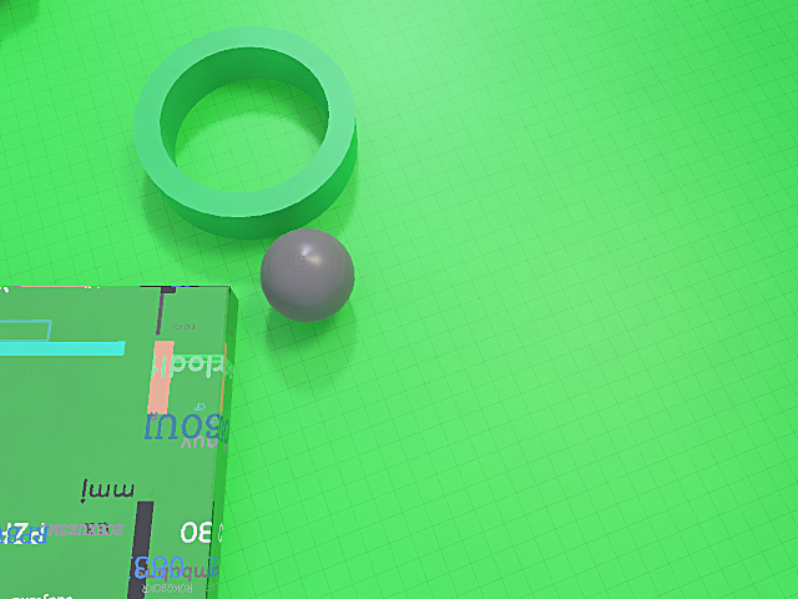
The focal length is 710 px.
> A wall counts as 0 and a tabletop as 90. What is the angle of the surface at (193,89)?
0 deg
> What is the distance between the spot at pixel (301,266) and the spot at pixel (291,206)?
39 mm
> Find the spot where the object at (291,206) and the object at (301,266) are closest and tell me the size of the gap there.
11 mm
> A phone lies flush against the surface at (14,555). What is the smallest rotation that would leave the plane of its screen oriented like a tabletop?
0 deg
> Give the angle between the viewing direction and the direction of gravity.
19 deg
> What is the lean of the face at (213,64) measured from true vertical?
0 deg
